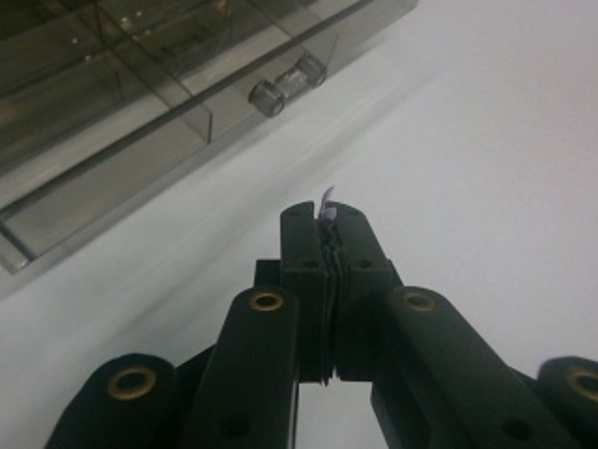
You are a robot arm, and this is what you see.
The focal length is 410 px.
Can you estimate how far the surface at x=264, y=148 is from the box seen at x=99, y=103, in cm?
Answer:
approx. 7.8 cm
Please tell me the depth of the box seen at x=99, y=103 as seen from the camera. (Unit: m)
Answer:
approx. 0.181 m
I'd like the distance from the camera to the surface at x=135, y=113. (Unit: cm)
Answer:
approx. 19.4 cm
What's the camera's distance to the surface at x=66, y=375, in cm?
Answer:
approx. 13.7 cm
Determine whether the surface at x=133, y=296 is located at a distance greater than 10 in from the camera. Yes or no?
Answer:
no
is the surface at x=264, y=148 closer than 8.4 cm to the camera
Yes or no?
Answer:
no
